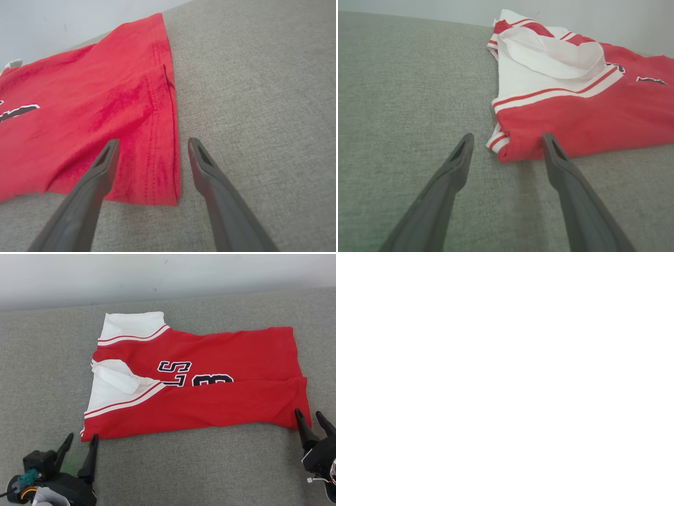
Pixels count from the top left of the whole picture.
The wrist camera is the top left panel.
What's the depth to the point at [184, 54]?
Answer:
19.3 cm
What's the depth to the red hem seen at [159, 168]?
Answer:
11.9 cm
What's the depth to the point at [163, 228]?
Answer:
9.9 cm
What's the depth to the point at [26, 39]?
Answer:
44.0 cm
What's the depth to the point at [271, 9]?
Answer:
21.7 cm
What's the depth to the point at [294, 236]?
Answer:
8.5 cm
